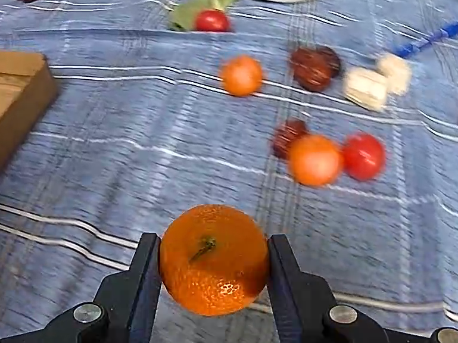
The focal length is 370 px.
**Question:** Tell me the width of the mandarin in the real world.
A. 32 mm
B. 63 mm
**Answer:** A.

